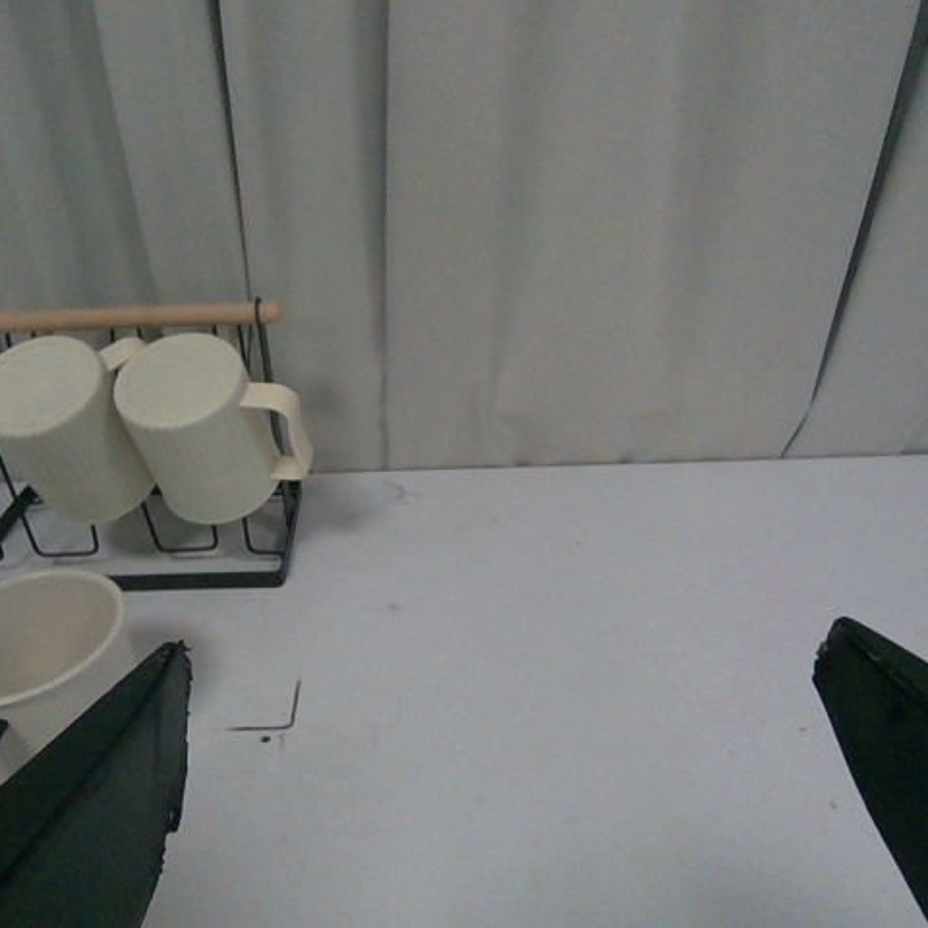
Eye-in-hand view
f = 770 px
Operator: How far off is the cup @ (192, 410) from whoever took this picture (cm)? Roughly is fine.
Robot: 43 cm.
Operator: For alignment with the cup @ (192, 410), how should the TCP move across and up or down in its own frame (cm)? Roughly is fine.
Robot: Left by 13 cm / down by 11 cm.
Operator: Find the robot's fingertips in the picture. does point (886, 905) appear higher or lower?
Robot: Lower.
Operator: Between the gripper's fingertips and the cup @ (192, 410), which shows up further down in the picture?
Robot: The gripper's fingertips.
